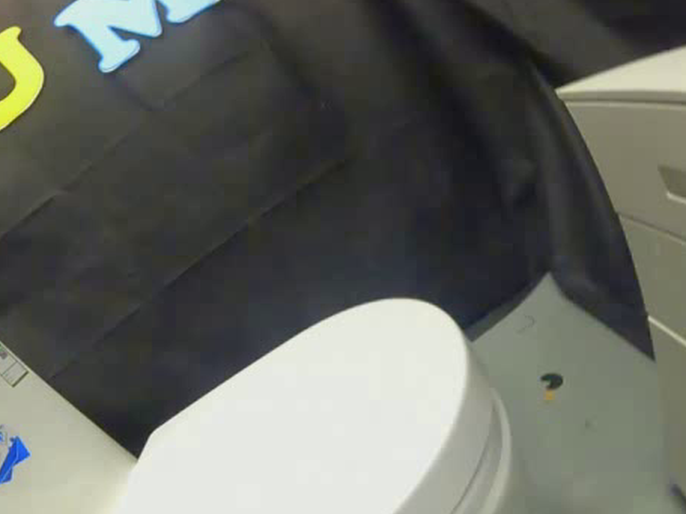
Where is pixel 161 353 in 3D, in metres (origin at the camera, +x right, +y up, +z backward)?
(-0.409, -0.240, -1.040)

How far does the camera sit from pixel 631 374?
0.71 meters

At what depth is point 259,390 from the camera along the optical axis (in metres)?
0.41

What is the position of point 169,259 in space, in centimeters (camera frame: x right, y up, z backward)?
(-37.0, 0.6, -102.4)

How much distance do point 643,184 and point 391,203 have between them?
83.5 centimetres

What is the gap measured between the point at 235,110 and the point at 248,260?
0.39 meters

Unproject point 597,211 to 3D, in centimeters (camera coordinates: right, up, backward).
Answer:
(54.5, 14.7, -96.8)

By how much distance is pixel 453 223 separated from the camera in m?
1.12

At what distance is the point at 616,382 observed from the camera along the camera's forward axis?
27.88 inches

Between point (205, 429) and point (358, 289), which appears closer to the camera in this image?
point (205, 429)

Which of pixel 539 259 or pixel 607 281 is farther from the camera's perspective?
pixel 539 259

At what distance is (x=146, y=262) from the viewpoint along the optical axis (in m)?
1.02

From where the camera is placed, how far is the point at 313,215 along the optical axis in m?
1.06

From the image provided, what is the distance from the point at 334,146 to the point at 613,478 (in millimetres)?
881

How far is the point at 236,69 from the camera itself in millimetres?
1013

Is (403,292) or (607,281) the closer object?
(607,281)

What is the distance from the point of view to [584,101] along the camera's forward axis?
0.808ft

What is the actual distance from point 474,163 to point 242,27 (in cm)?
62.6

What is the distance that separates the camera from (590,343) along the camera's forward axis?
2.701ft

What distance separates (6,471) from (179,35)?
104.8 centimetres

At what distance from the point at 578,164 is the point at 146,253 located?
944mm
